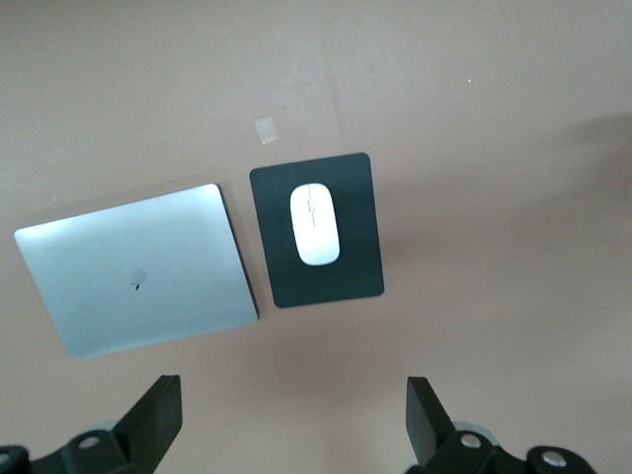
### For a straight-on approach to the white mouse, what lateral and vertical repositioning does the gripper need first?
Right: 0.3cm and up: 4.9cm

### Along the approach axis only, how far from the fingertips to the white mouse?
35.8cm

